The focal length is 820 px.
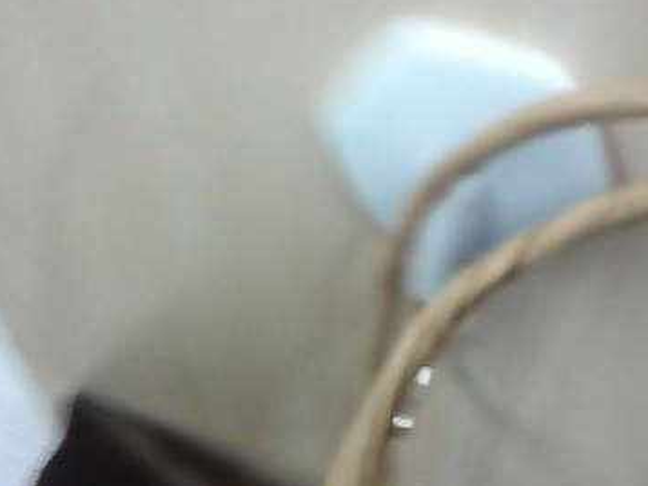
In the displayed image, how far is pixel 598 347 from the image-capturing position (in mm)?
102

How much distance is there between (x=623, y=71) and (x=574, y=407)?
0.195ft

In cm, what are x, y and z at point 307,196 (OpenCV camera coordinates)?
(-0.2, -0.5, 9.9)

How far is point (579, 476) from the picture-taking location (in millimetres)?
127

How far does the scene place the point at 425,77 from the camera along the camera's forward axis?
0.08m

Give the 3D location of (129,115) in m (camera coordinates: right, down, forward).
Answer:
(-0.023, -0.015, 0.103)

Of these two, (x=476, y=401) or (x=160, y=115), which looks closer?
(x=160, y=115)

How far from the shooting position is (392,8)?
7.5 centimetres

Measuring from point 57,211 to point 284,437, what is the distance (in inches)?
2.29

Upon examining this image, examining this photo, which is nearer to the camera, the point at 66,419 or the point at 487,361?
the point at 487,361

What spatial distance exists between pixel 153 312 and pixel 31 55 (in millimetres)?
50

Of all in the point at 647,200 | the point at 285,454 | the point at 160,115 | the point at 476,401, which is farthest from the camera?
the point at 285,454

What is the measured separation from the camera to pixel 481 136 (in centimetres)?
7.5

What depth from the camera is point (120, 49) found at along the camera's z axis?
0.311 feet

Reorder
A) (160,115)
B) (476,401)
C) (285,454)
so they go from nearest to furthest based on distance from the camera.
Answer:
1. (160,115)
2. (476,401)
3. (285,454)

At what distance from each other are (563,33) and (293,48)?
0.090ft

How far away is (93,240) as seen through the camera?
12.9cm

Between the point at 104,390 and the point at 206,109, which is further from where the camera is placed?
the point at 104,390

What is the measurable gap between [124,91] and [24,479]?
31.5cm

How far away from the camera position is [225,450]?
6.67 inches

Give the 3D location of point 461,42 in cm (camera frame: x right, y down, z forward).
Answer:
(1.2, -1.8, 7.3)

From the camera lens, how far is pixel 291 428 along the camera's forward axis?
0.491 feet

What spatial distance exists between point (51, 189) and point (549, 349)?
0.240 feet
